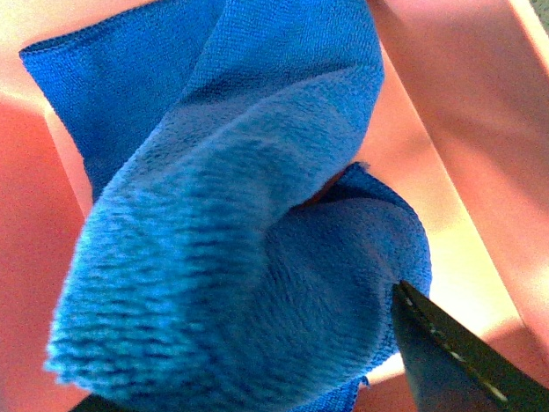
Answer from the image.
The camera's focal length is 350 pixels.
Along the camera's viewing axis, point (458, 297) is 19.1 cm out.
Along the camera's viewing axis, point (114, 50) is 20.1 cm out.
Along the camera's viewing axis, point (32, 325) is 17.8 cm out.
Along the camera's viewing axis, point (494, 300) is 18.8 cm out.
Along the camera's viewing axis, point (378, 335) is 9.8 cm out.
Along the camera's viewing axis, point (402, 335) is 8.9 cm out.
Going straight from point (402, 335) to point (453, 164) covers 11.8 cm.
The straight-line distance between point (494, 300) and point (32, 325) is 24.5 cm.
